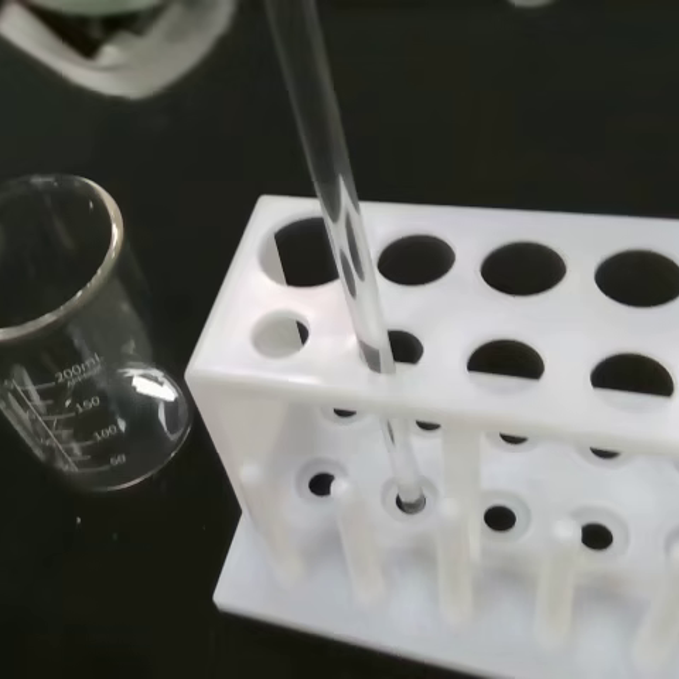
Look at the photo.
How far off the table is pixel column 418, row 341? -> 0.082 m.
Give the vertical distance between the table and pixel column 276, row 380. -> 0.084 m.
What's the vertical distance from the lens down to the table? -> 0.265 m.
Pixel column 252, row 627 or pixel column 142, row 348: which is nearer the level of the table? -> Pixel column 252, row 627.
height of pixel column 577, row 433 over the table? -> 0.082 m.
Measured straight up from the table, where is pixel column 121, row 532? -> 0.000 m.
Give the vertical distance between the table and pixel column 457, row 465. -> 0.061 m.
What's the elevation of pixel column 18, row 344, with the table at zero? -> 0.093 m.
